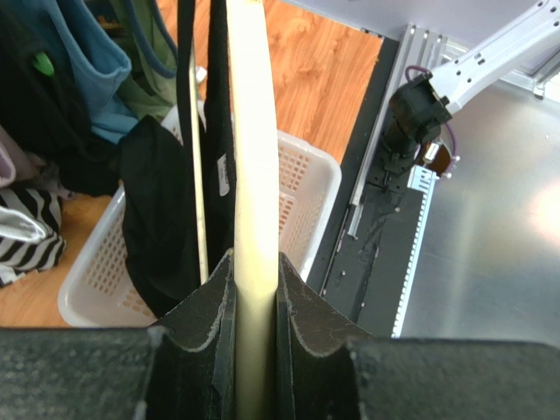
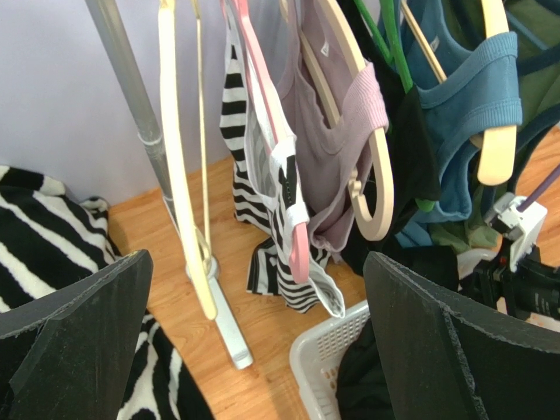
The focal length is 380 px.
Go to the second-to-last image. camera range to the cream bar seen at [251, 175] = 11cm
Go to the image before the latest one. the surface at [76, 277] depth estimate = 44cm
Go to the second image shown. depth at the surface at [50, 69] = 51cm
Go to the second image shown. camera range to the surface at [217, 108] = 71cm
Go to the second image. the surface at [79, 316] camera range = 9cm
